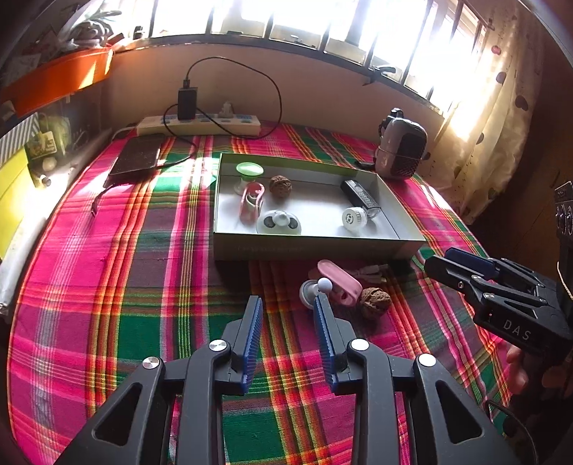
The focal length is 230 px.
In camera coordinates, pixel (418, 307) has a depth of 20.6 centimeters.
Subtracting the depth of pixel (105, 256) from that of pixel (457, 176) gives 48.3 centimeters.
Relative to the camera, pixel (379, 212) sits at a depth of 31.7 centimeters.
From the lens, pixel (317, 424) is about 11.2 centimeters away.
The scene depth at pixel (251, 260) is 20.4 centimeters.
The z-distance from the camera to pixel (161, 294) is 15.8 centimeters.
distance from pixel (105, 256) to pixel (251, 260) is roughly 14.7 centimeters
